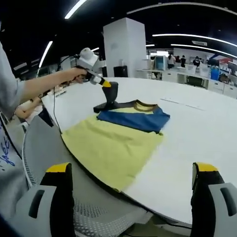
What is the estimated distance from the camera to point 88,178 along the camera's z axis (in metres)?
0.24

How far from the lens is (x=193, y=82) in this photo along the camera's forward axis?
2.49m

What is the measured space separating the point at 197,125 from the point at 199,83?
3123 millimetres

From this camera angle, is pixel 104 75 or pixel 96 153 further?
pixel 104 75

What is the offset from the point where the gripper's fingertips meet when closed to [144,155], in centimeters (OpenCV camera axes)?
(4.6, 5.2, 15.9)

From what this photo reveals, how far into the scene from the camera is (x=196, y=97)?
0.62 metres

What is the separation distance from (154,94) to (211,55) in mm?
6868

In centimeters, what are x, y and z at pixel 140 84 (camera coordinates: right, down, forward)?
(21.8, -35.5, 103.6)

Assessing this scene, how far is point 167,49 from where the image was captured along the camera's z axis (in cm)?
508.4

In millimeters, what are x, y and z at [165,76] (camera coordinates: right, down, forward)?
(1115, -1036, 2201)

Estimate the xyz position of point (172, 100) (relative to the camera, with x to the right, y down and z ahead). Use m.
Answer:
(0.348, -0.123, 0.613)

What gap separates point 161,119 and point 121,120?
6.92 inches

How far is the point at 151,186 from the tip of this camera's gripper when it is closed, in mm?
137

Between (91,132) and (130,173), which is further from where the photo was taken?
(91,132)

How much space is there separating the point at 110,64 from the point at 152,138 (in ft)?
11.41

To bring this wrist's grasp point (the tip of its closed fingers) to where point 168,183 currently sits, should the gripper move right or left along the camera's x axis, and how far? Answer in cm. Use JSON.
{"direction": "right", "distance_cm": 8.6}

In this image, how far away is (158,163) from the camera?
25.3 cm

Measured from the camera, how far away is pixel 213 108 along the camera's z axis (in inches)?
17.70

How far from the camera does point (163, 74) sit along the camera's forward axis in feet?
7.28

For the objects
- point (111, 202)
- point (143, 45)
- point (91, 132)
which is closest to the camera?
point (111, 202)

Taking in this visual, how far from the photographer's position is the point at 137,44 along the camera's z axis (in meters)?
2.69

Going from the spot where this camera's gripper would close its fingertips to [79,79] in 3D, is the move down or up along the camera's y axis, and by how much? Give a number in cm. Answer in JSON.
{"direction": "up", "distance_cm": 21.4}

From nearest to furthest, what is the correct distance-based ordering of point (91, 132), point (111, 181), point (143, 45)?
1. point (111, 181)
2. point (91, 132)
3. point (143, 45)

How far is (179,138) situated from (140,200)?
0.25 meters

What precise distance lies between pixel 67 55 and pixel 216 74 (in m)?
7.22

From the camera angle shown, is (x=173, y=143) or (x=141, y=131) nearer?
(x=173, y=143)

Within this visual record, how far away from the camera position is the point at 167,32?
3214 mm
